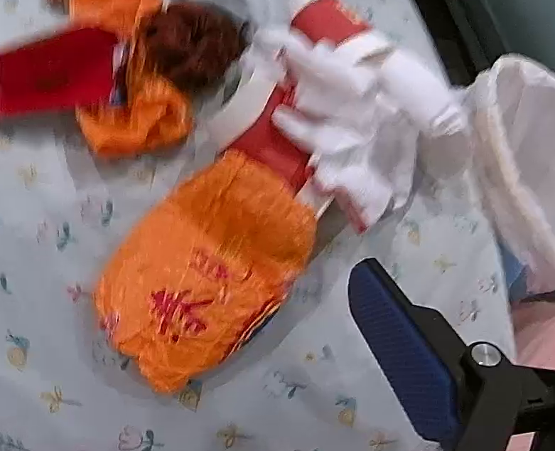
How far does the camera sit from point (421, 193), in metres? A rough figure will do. Approximately 0.33 metres
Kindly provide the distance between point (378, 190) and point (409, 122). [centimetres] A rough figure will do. Approximately 7 centimetres
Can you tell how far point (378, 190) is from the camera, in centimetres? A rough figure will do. Approximately 28 centimetres
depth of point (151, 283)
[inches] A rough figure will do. Approximately 9 inches
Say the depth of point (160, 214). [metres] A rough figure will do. Approximately 0.25 metres
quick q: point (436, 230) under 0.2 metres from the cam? No
